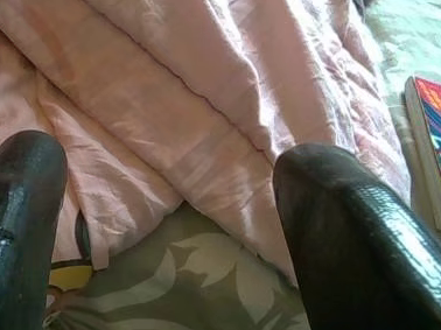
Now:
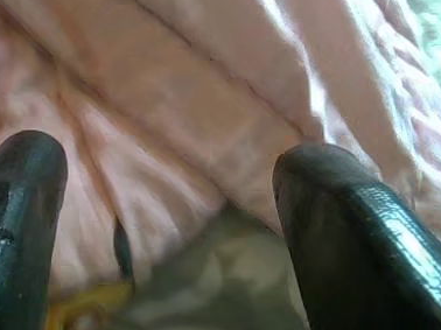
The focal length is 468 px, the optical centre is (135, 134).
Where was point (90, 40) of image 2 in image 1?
[67, 53]
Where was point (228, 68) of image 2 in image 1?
[187, 82]
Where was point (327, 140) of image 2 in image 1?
[274, 150]
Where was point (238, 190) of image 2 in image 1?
[192, 191]
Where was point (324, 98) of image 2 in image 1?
[275, 113]
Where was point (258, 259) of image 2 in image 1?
[210, 255]
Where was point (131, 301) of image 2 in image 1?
[91, 288]
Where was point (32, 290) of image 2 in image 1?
on the gripper
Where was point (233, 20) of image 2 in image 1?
[194, 41]
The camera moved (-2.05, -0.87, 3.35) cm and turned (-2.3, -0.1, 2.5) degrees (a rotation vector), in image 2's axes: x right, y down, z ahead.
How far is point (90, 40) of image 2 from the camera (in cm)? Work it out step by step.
Match in image 1: (67, 53)
Lens distortion: small
Without the rotation = (67, 53) rotated by (2.3, 0.1, -2.5) degrees = (63, 37)
Parallax in x = 63 − 90 = -27 px
Pixels from centre = 63 − 135 = -72 px
Depth = (focal length × move right − pixels from centre × move ahead) ÷ parallax = (468 × (-2.05) − (-72) × 3.35) ÷ (-27) = (-959.4 − (-241.2)) ÷ (-27) = -718.2 ÷ (-27) = 26.6 cm
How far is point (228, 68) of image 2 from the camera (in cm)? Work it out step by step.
Match in image 1: (187, 82)
Lens distortion: small
Without the rotation = (187, 82) rotated by (2.3, 0.1, -2.5) degrees = (185, 61)
Parallax in x = 185 − 228 = -43 px
Pixels from centre = 185 − 135 = 50 px
Depth = (focal length × move right − pixels from centre × move ahead) ÷ parallax = (468 × (-2.05) − 50 × 3.35) ÷ (-43) = (-959.4 − 167.5) ÷ (-43) = -1126.9 ÷ (-43) = 26.2 cm
